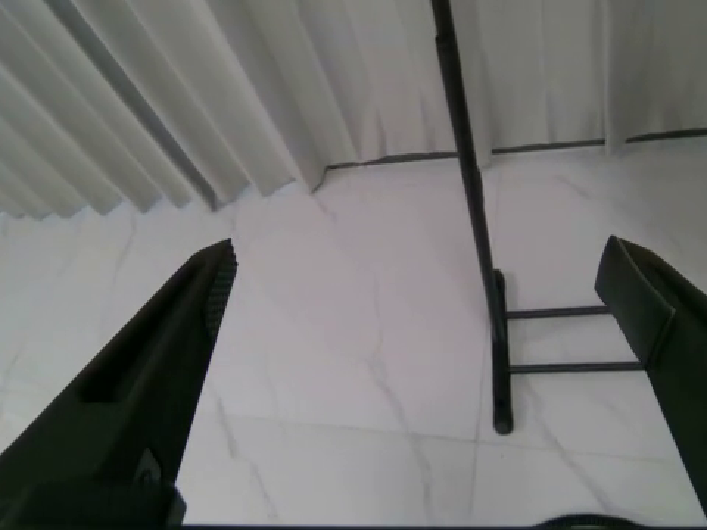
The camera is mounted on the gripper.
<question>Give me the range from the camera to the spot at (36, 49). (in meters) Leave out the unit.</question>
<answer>1.43</answer>
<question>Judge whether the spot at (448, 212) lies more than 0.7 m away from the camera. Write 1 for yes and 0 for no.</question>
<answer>1</answer>
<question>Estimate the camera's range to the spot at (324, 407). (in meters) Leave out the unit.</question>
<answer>1.15</answer>
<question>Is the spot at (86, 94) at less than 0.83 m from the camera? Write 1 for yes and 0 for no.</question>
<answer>0</answer>
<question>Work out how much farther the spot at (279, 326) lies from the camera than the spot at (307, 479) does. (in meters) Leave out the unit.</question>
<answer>0.29</answer>
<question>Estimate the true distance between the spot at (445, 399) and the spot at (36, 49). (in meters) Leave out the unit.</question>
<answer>1.51</answer>
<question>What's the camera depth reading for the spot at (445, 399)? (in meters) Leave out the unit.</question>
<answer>1.07</answer>
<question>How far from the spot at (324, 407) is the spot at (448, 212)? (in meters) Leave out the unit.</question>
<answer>0.66</answer>
